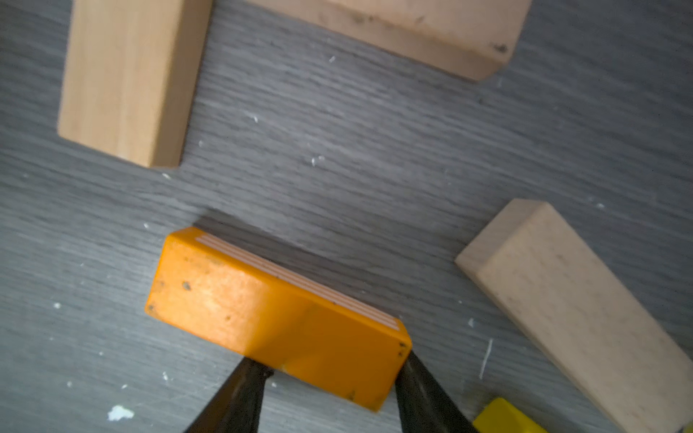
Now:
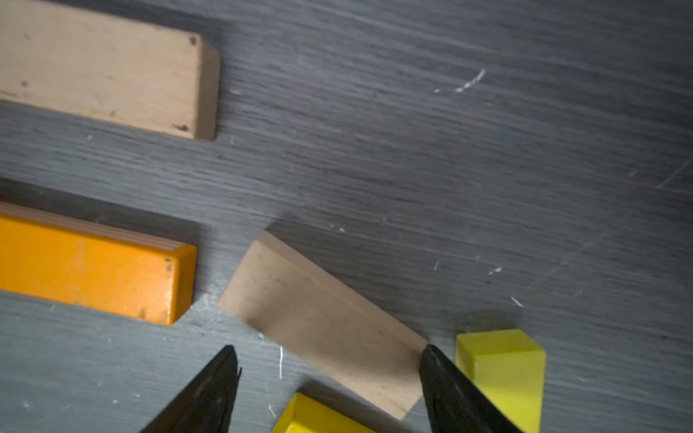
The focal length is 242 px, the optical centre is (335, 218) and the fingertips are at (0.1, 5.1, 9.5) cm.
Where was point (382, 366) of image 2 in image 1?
[650, 382]
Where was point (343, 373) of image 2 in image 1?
[600, 383]
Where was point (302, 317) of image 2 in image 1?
[574, 304]
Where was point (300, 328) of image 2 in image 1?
[566, 318]
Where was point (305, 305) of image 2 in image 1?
[583, 291]
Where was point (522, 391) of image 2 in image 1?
out of view
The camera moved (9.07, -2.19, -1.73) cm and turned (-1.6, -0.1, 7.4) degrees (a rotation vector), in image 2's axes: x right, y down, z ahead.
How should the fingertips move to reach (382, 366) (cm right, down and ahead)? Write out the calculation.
Match in image 1: (650, 382)
Lens distortion: small
Corrected for the turn = (650, 382) rotated by (1.6, 0.1, -7.4) degrees = (664, 332)
Parallax in x = 664 - 382 = 282 px
Pixels from centre = 664 - 335 = 329 px
Depth = (focal length · move right - pixels from centre · move ahead) / parallax = (242 · 9.07 - 329 · (-1.73)) / 282 = (2194.94 - (-569.17)) / 282 = 2764.11 / 282 = 9.8 cm
Right of the camera ≈ 1.9 cm
Down from the camera ≈ 5.6 cm
From the fingertips = (right, down, depth) - fingertips = (1.9, 5.6, 9.8) - (0.1, 5.1, 9.5) = (1.8, 0.5, 0.3) cm
Would closing now pinch that exact spot? yes
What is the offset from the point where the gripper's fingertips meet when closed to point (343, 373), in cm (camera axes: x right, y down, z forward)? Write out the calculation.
Match in image 1: (600, 383)
Lens distortion: small
Corrected for the turn = (600, 383) rotated by (1.6, 0.1, -7.4) degrees = (615, 339)
Parallax in x = 615 - 343 = 272 px
Pixels from centre = 615 - 335 = 280 px
Depth = (focal length · move right - pixels from centre · move ahead) / parallax = (242 · 9.07 - 280 · (-1.73)) / 272 = (2194.94 - (-484.4)) / 272 = 2679.34 / 272 = 9.9 cm
Right of the camera ≈ 0.3 cm
Down from the camera ≈ 5.9 cm
From the fingertips = (right, down, depth) - fingertips = (0.3, 5.9, 9.9) - (0.1, 5.1, 9.5) = (0.2, 0.8, 0.4) cm
Would closing now pinch that exact spot? yes
